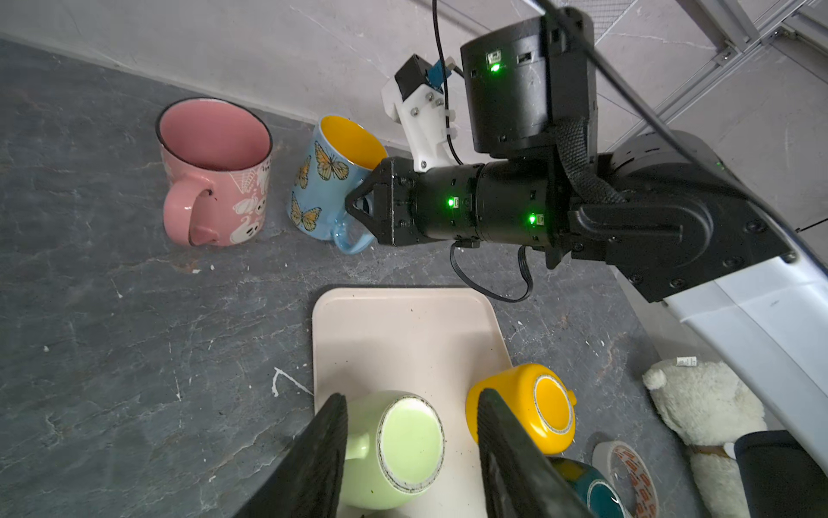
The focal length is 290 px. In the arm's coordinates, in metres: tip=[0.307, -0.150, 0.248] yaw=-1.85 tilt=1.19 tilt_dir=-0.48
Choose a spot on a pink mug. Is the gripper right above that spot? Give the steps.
Pink mug: pixel (214, 139)
Where the gripper would land: (293, 466)
Offset right in the picture ~ -0.148 m
Offset up in the picture ~ 0.241 m
Picture right, in the arm's axes = (cos(yaw), sin(yaw)) = (cos(-1.85), sin(-1.85)) = (-0.276, -0.961)
Picture up, in the arm's axes = (-sin(yaw), cos(yaw)) = (0.961, -0.276)
Move = offset right * picture right + offset up * picture up = -0.148 * (-0.276, -0.961) + 0.241 * (0.961, -0.276) = (0.272, 0.076) m
Target = tip + move = (0.307, -0.150) + (0.272, 0.076) = (0.579, -0.074) m
Length of the move = sqrt(0.272**2 + 0.076**2) = 0.282 m
Lined up (within 0.02 m)? 0.282 >= 0.02, so no
